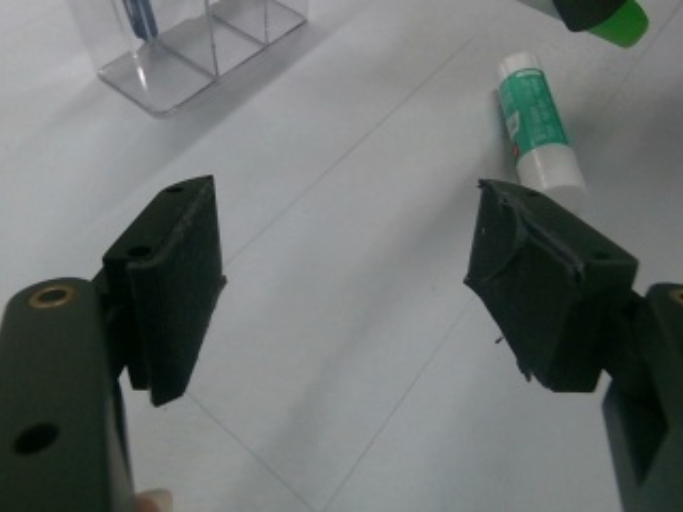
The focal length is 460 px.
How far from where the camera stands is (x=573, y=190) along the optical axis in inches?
8.30

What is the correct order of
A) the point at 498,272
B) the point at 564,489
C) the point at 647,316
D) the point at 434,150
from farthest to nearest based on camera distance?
the point at 434,150
the point at 564,489
the point at 498,272
the point at 647,316

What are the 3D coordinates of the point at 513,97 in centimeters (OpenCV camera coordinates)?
(8.9, -8.3, 24.5)

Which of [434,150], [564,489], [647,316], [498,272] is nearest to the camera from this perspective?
[647,316]

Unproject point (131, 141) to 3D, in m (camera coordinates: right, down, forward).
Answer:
(-0.108, -0.059, 0.231)

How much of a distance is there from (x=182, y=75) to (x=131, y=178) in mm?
77

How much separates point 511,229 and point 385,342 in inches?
3.94

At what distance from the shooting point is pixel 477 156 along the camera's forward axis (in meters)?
0.25

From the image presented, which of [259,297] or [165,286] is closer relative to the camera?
[165,286]

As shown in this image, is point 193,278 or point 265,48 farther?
point 265,48

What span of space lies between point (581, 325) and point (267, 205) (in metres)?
0.16

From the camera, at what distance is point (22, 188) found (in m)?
0.21

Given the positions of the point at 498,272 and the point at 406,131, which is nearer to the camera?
the point at 498,272

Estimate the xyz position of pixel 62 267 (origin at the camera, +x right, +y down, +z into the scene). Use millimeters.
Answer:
(-119, 5, 190)

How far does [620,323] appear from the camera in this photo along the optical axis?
0.08 metres

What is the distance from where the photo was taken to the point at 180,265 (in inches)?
3.24

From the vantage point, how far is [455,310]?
0.650ft

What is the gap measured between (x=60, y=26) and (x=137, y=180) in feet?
0.47

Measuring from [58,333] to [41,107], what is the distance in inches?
9.10

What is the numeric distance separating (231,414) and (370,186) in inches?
4.89

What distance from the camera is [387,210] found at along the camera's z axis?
0.22 meters

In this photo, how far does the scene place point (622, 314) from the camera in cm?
7.9

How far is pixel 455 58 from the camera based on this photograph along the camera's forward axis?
0.953ft
